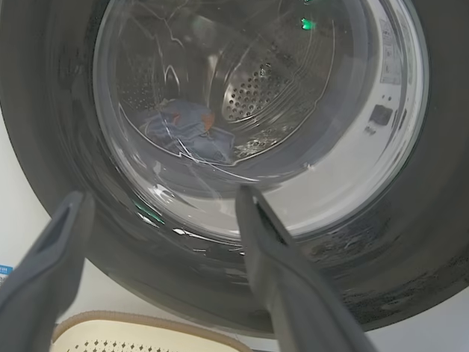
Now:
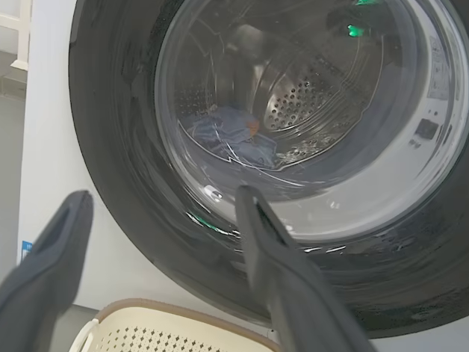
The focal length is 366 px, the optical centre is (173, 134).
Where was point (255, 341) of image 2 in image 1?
[223, 343]
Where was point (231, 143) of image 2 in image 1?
[184, 139]
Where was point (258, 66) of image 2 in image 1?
[211, 56]
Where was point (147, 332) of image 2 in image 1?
[108, 345]
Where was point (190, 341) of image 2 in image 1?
[155, 349]
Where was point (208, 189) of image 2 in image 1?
[159, 189]
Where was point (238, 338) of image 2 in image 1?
[204, 341]
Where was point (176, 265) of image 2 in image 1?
[132, 274]
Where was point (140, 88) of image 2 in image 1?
[80, 85]
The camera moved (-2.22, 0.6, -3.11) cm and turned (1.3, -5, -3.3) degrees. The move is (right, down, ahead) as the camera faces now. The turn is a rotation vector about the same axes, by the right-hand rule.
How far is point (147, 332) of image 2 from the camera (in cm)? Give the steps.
Match in image 1: (108, 345)
Lens distortion: small
Corrected for the turn = (108, 345) rotated by (-1.3, 5, 3.3) degrees = (128, 350)
Shift in x = 128 - 147 = -19 px
Pixels from centre = 128 - 173 = -45 px
Depth = (focal length * move right - pixels from centre * move ahead) / shift = (366 * (-2.22) - (-45) * (-3.11)) / (-19) = (-812.52 - 139.95) / (-19) = -952.47 / (-19) = 50.1 cm
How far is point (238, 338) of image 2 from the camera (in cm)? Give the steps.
Match in image 1: (204, 341)
Lens distortion: small
Corrected for the turn = (204, 341) rotated by (-1.3, 5, 3.3) degrees = (225, 357)
Shift in y = 357 - 338 = 19 px
Pixels from centre = 357 - 134 = 223 px
Depth = (focal length * move down - pixels from centre * move ahead) / shift = (366 * 0.6 - 223 * (-3.11)) / 19 = (219.6 - (-693.53)) / 19 = 913.13 / 19 = 48.1 cm
